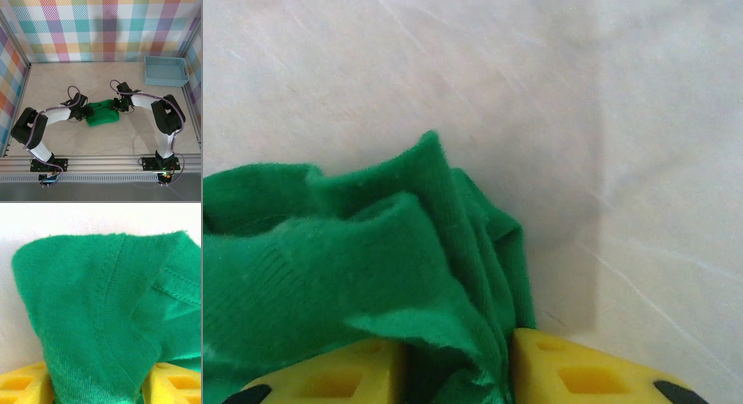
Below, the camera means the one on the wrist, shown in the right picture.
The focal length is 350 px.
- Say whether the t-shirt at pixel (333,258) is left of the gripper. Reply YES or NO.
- YES
